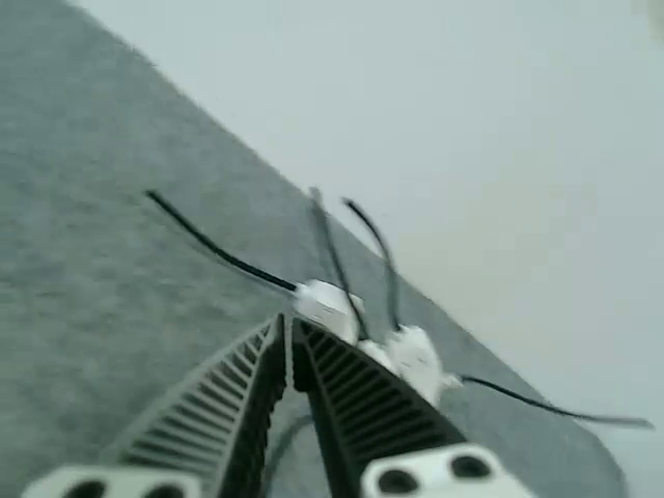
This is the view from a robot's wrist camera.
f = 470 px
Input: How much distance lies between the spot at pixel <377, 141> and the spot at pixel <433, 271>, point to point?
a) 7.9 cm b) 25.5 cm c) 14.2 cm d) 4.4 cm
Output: c
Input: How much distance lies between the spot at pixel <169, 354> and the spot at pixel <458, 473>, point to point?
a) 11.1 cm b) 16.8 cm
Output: b
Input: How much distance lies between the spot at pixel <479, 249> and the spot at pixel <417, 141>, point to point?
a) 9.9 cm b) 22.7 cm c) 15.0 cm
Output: c
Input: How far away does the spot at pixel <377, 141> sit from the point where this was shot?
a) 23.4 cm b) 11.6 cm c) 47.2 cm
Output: c
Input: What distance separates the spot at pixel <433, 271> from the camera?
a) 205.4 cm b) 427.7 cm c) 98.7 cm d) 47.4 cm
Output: d
